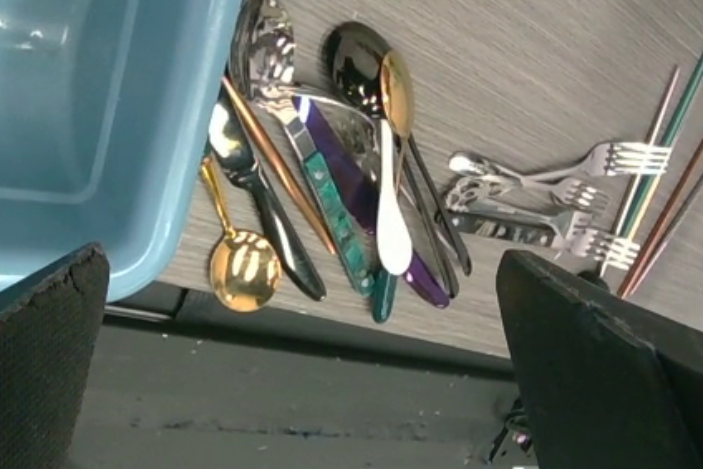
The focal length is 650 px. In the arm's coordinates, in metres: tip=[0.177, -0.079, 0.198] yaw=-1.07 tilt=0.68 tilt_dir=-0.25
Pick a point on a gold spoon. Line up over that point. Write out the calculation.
Gold spoon: at (246, 267)
Spot straight below the gripper: (181, 143)
Offset right in the picture ≈ 0.055 m
Offset up in the picture ≈ -0.106 m
Picture right, in the arm's axes = (cos(yaw), sin(yaw)) = (cos(-1.07), sin(-1.07)) = (0.480, -0.877)
Picture up, in the arm's axes = (-sin(yaw), cos(yaw)) = (0.877, 0.480)
Move = offset right × picture right + offset up × picture up = 0.055 × (0.480, -0.877) + (-0.106) × (0.877, 0.480) = (-0.067, -0.099) m
New position = tip + move = (0.177, -0.079) + (-0.067, -0.099) = (0.110, -0.178) m
Distance to move = √((-0.067)² + (-0.099)²) = 0.120 m
Lined up before moving (within 0.02 m)? 0.120 ≥ 0.02, so no
